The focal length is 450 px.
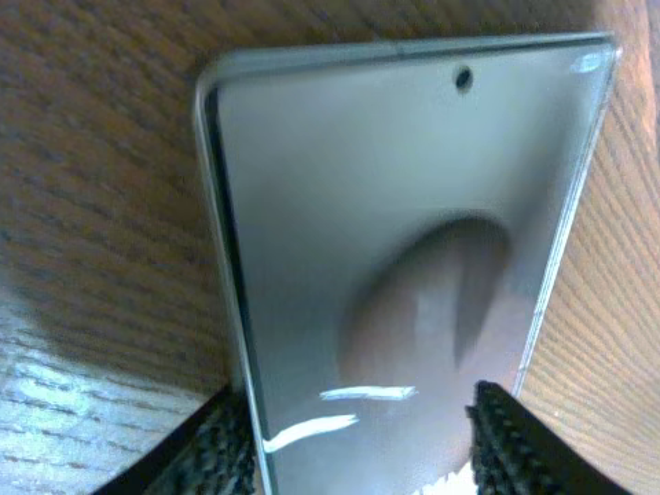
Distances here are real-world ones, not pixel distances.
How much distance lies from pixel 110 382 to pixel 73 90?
0.166ft

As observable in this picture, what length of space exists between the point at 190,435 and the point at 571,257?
10.8cm

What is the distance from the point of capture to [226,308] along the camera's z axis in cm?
8.6

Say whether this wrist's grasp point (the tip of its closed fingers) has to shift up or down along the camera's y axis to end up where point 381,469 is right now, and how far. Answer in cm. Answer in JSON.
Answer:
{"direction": "down", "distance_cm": 2.9}

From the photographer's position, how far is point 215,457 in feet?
0.24

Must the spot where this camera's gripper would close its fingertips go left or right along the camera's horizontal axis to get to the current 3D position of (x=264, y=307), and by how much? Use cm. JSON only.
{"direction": "left", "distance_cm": 2.0}

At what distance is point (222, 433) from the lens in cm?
7.5

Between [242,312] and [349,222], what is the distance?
0.083 ft

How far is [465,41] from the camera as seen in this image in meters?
0.08

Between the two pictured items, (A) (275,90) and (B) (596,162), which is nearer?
(A) (275,90)

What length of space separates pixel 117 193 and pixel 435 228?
0.188 ft

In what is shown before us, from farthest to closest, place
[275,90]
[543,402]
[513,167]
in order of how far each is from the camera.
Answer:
[543,402]
[513,167]
[275,90]

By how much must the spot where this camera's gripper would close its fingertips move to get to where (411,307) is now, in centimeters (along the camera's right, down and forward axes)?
(1.0, -2.0, 0.5)

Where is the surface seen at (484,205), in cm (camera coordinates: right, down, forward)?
(3.4, -0.9, 9.4)

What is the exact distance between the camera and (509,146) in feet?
0.29

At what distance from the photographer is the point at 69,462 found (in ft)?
0.29

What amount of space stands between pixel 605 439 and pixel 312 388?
0.19 m

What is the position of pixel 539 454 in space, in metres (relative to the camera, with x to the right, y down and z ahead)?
(0.030, 0.030, 0.061)

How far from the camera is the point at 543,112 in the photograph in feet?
0.29

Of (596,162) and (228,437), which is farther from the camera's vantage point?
(596,162)

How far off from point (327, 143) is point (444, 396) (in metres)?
0.09

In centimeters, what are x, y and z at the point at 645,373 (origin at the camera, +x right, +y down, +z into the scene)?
(14.5, 5.8, 19.0)

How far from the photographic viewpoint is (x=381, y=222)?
8.4cm

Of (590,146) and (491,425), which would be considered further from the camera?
(590,146)

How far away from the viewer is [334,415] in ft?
0.34

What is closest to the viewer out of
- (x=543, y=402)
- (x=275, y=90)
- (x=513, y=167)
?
(x=275, y=90)

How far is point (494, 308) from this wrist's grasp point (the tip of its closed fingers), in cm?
4.4
